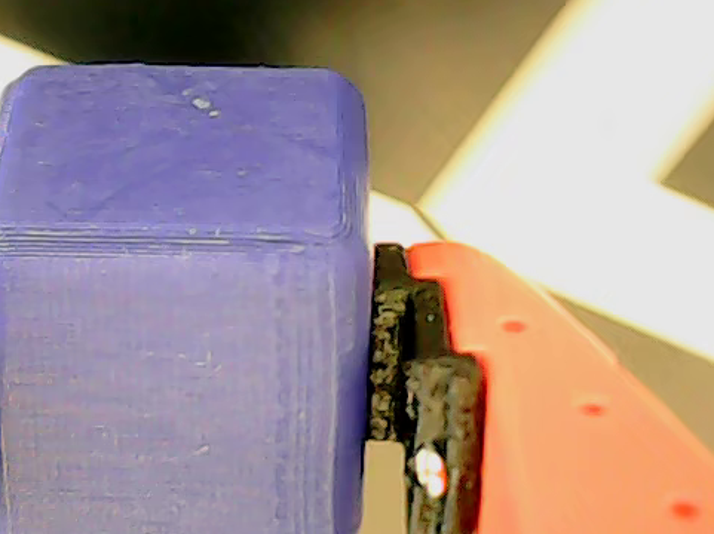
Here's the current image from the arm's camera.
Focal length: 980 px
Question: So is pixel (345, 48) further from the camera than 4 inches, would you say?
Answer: Nope.

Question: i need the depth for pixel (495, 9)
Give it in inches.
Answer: 2.7 inches.

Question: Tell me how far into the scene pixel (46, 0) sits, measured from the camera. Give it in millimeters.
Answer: 66 millimeters.

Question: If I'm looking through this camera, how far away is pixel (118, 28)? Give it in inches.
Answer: 2.7 inches.

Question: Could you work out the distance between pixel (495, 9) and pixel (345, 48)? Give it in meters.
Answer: 0.011 meters.

